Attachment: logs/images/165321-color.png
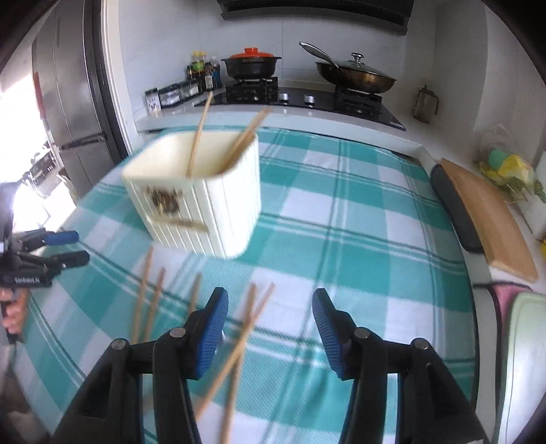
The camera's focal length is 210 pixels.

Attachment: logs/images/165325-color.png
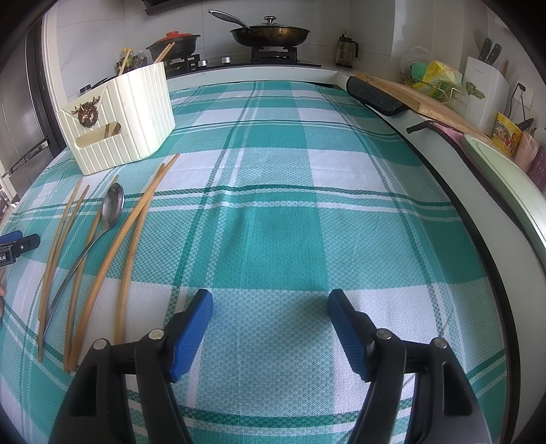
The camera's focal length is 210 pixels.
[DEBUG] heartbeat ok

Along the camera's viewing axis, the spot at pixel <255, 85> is 469 mm out.
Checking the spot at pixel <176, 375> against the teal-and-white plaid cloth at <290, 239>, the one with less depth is the spot at pixel <176, 375>.
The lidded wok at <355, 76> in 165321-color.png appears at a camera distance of 499 mm.
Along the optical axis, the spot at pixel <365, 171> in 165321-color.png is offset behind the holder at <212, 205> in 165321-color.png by 219 mm.
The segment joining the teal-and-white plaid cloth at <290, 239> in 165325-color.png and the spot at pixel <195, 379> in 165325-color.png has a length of 110 mm.
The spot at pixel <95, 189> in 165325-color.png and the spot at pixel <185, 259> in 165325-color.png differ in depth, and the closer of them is the spot at pixel <185, 259> in 165325-color.png.
